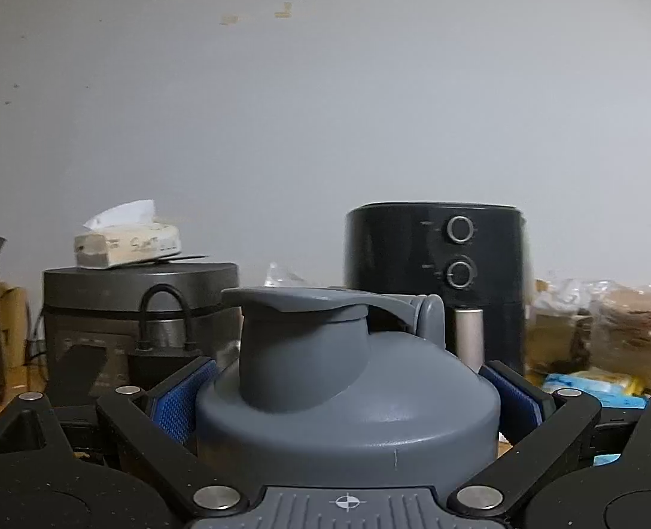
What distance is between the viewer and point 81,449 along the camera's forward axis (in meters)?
0.088

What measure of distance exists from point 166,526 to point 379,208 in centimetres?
54.7

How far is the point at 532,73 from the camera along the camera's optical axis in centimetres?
101.9

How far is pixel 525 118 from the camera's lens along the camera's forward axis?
3.349ft

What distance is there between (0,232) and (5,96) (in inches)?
15.61

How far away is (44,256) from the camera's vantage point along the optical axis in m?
0.990

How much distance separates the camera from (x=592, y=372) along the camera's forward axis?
567 millimetres

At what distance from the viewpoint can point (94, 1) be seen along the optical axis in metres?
0.979

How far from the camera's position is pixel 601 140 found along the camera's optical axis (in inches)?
40.47

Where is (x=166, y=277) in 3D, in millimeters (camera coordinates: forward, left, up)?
(468, 174, -15)

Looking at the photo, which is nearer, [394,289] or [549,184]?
[394,289]

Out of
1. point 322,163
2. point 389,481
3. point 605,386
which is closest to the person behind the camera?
point 389,481

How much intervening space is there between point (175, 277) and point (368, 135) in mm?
675

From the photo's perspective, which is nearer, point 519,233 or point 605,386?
point 605,386

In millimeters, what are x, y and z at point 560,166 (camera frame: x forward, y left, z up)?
(1026, -610, 257)

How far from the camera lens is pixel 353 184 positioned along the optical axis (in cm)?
101.2

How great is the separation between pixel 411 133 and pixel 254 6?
1.715 feet

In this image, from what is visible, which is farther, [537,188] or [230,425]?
[537,188]

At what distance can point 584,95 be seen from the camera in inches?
40.33

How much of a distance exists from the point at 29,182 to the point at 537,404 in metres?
1.250

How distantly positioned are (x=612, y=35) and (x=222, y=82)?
115.5cm

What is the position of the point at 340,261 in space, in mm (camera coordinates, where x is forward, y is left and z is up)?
(1015, -33, 6)

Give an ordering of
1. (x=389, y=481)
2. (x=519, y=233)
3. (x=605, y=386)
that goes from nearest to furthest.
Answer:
(x=389, y=481), (x=605, y=386), (x=519, y=233)
